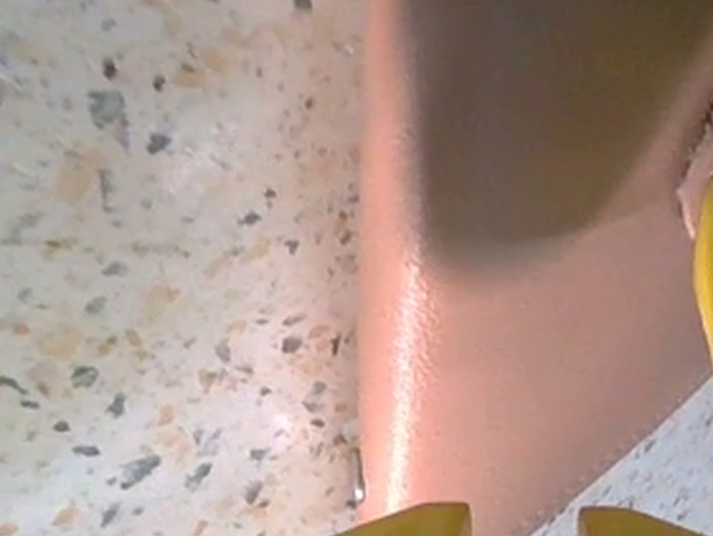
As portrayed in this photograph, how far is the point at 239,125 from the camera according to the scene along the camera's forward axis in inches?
3.81

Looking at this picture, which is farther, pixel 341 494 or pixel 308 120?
pixel 341 494

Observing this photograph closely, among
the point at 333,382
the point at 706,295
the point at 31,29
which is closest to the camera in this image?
the point at 31,29

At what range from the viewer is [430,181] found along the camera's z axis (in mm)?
93

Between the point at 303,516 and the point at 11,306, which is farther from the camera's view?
the point at 303,516

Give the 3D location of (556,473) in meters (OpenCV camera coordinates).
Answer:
(0.028, 0.028, 0.136)

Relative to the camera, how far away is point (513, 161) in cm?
9.4

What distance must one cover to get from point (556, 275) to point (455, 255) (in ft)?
0.05

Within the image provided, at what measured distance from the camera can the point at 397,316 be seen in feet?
0.35

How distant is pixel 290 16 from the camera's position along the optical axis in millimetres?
94

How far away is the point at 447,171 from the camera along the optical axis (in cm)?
9.3

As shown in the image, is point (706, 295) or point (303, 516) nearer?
point (706, 295)

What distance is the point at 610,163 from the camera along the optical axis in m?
0.10

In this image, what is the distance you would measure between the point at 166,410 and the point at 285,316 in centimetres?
1.6

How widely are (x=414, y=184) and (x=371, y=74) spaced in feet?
0.04

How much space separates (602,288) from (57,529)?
0.208ft

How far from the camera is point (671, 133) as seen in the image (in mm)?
104

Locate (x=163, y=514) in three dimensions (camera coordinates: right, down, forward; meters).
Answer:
(-0.021, 0.027, 0.116)

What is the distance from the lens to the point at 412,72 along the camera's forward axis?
0.09 m

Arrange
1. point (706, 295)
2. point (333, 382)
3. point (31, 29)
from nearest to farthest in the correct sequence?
point (31, 29) < point (706, 295) < point (333, 382)

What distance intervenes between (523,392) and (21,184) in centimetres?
6.0

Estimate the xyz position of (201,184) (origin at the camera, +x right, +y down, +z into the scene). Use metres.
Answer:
(-0.014, -0.008, 0.097)
